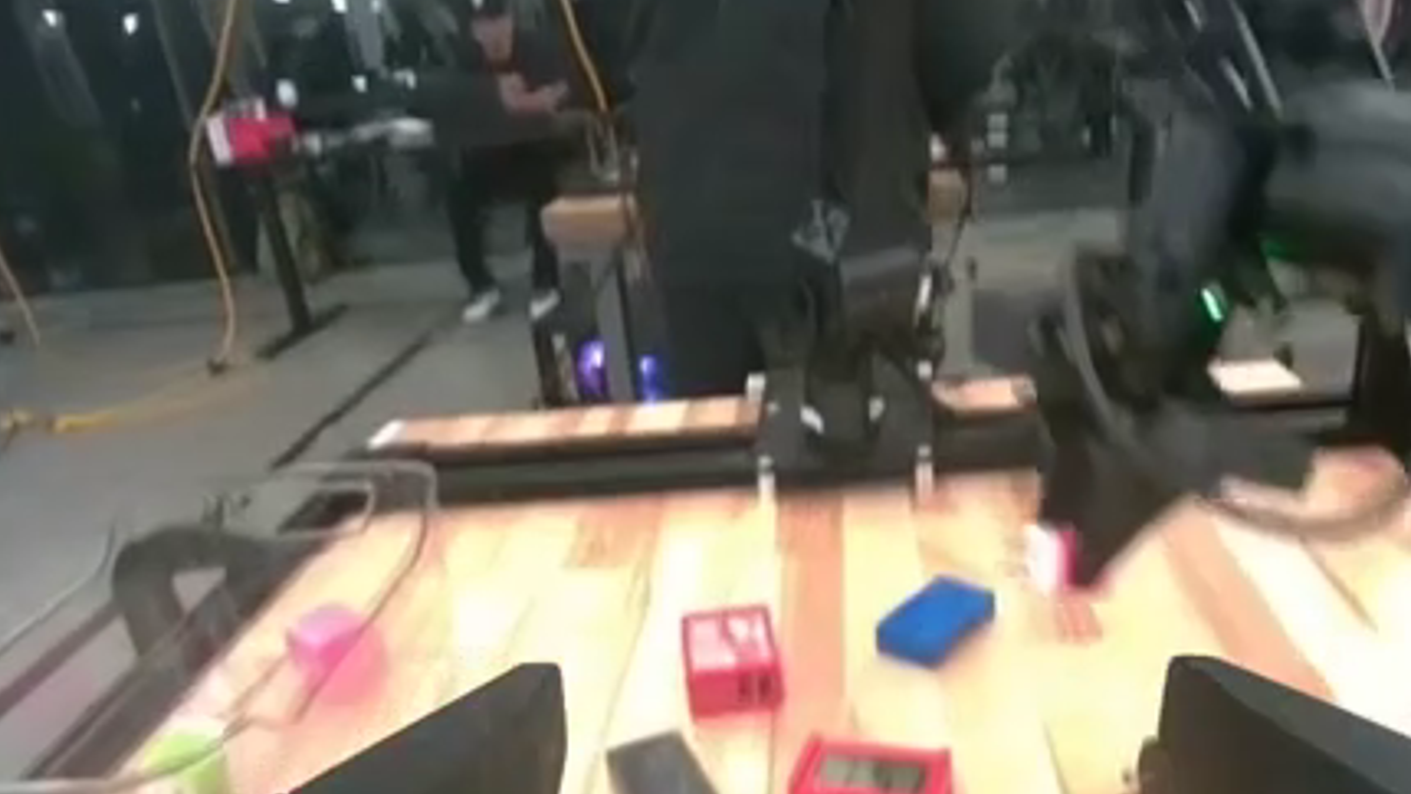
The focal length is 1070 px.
Measured side to side, is the red block located at (726, 638) larger than 0.77in? Return JSON.
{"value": true}

How far into the scene is the blue block located at (946, 611), counting from the camera in inches? Return JSON.
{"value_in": 21.8}

Range to the red block located at (726, 638) in inches? Return JSON.
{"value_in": 20.9}

